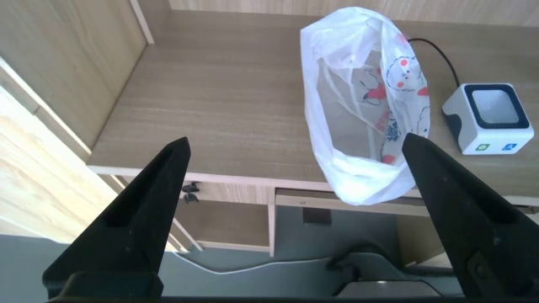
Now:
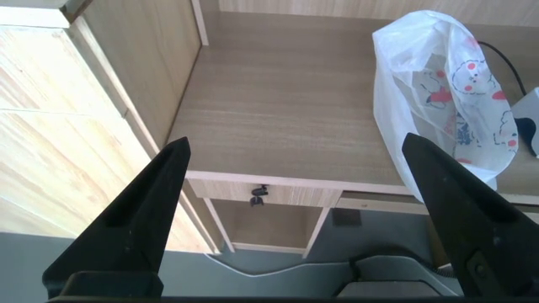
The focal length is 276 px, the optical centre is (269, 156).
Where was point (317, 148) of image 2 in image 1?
[244, 145]
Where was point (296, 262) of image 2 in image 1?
[264, 260]
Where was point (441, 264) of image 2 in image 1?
[408, 262]
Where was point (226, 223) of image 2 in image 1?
[187, 221]
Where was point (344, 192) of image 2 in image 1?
[276, 189]
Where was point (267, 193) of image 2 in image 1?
[198, 189]
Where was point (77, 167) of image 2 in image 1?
[10, 164]
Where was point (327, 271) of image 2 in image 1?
[294, 269]
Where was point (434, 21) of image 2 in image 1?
[366, 18]
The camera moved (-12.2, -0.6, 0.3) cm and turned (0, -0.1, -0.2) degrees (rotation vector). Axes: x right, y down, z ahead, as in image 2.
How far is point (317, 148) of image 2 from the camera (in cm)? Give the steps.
Match in image 1: (244, 145)
Lens distortion: small
Corrected for the turn = (244, 145) rotated by (0, 0.1, 0.2) degrees = (245, 145)
Parallax in x = 245 − 317 = -72 px
Pixels from centre = 245 − 269 = -24 px
Depth = (focal length × move right − pixels from centre × move ahead) ÷ parallax = (276 × (-12.2) − (-24) × 0.3) ÷ (-72) = (-3367.2 − (-7.2)) ÷ (-72) = -3360 ÷ (-72) = 46.7 cm
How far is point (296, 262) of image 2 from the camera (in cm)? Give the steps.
Match in image 1: (264, 260)
Lens distortion: small
Corrected for the turn = (264, 260) rotated by (0, 0.1, 0.2) degrees = (264, 260)
Parallax in x = 264 − 296 = -32 px
Pixels from centre = 264 − 269 = -5 px
Depth = (focal length × move right − pixels from centre × move ahead) ÷ parallax = (276 × (-12.2) − (-5) × 0.3) ÷ (-32) = (-3367.2 − (-1.5)) ÷ (-32) = -3365.7 ÷ (-32) = 105.2 cm
